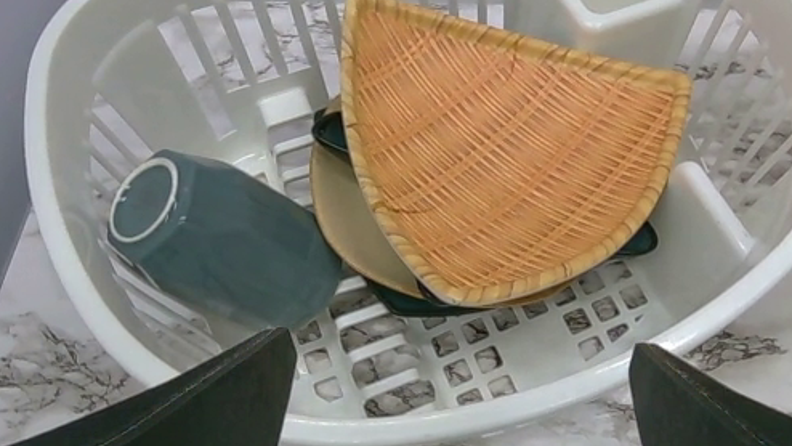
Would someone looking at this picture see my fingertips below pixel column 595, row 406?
No.
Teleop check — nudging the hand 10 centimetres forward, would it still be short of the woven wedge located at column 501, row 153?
Yes
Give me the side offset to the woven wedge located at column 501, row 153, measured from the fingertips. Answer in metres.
About 0.020 metres to the right, I think.
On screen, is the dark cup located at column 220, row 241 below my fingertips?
No.
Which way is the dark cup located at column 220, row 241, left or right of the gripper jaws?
I'm going with left.
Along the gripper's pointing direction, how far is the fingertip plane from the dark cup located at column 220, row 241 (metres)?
0.136 metres forward.
